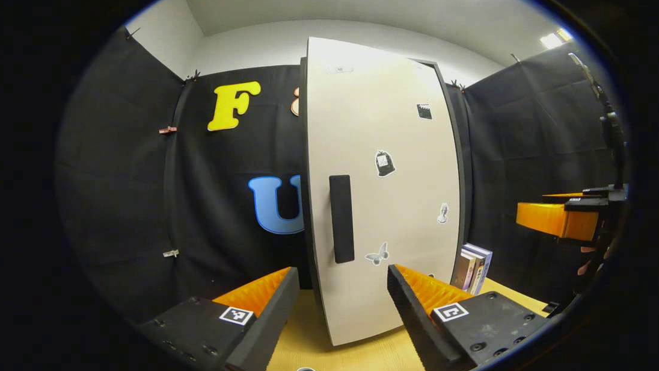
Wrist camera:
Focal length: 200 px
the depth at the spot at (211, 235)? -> 0.821 m
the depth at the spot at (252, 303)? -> 0.096 m
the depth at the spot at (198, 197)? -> 0.810 m
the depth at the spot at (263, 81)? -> 0.892 m
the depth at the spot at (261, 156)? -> 0.871 m
